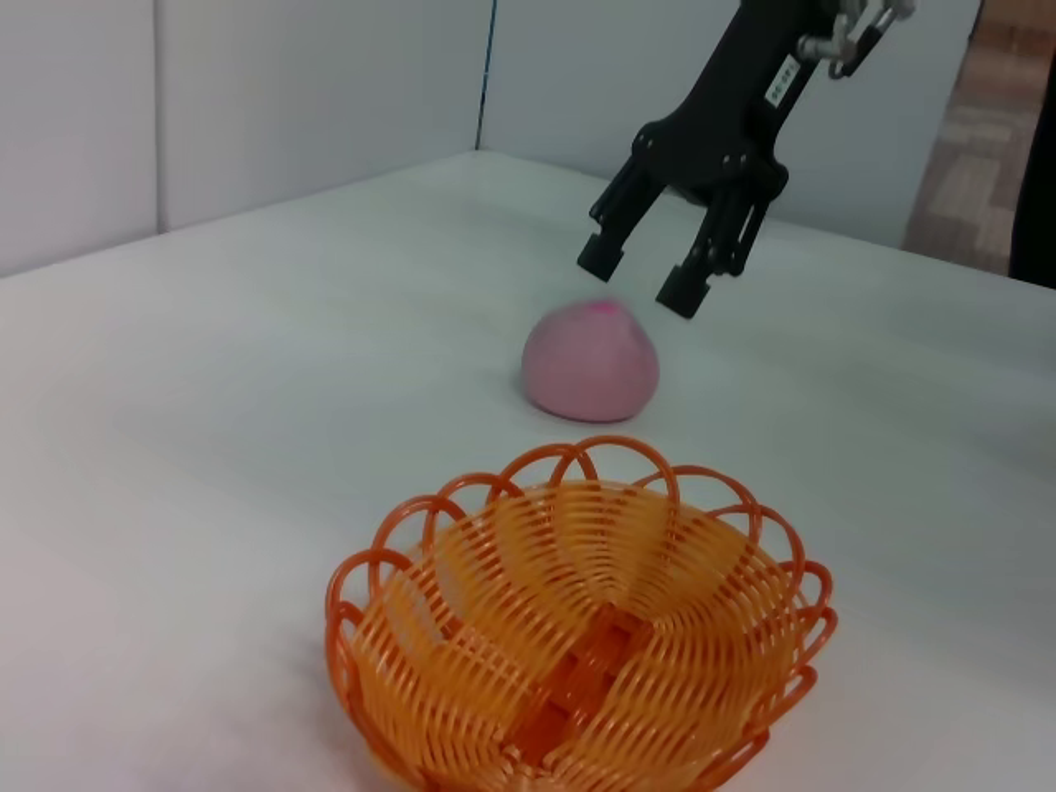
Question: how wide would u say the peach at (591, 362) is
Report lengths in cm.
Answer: 6.0 centimeters.

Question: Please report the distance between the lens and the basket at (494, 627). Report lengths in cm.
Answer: 29.3 centimeters.

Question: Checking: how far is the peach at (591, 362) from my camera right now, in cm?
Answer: 42.8 centimeters.

